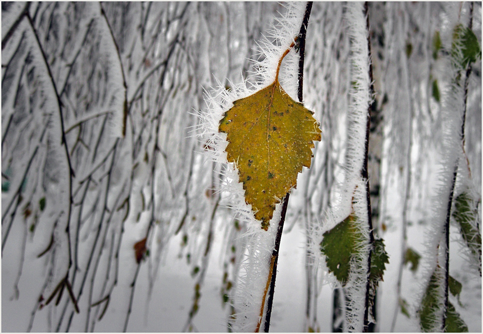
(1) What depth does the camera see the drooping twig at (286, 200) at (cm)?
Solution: Around 9.5 cm.
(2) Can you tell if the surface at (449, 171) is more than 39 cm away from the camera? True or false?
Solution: False.
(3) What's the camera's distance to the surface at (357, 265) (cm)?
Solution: Around 13.4 cm.
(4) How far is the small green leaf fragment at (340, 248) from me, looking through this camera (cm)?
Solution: Around 13.0 cm.
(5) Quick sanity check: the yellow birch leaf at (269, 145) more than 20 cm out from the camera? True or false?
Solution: False.
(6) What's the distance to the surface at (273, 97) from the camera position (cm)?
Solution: Around 9.9 cm.
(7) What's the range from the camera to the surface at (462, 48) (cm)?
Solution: Around 16.4 cm.
